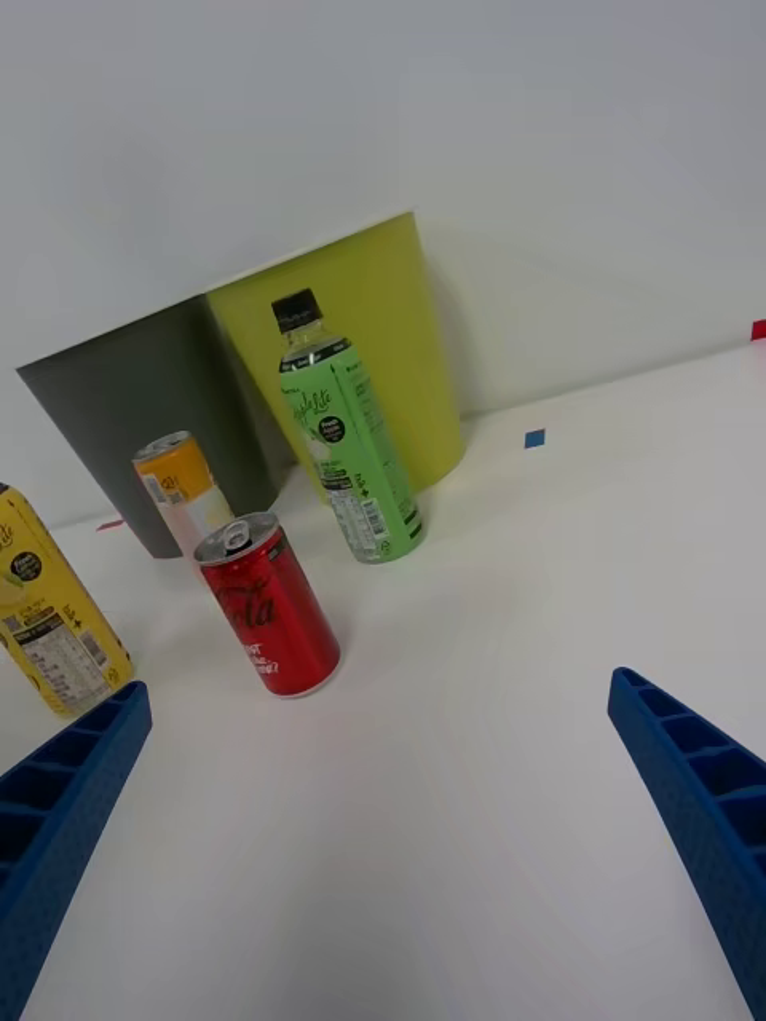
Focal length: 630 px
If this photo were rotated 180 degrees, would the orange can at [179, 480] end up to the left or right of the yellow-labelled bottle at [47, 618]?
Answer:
left
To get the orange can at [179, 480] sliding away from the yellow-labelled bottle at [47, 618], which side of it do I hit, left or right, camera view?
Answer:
left
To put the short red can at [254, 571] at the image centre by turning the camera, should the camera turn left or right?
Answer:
left
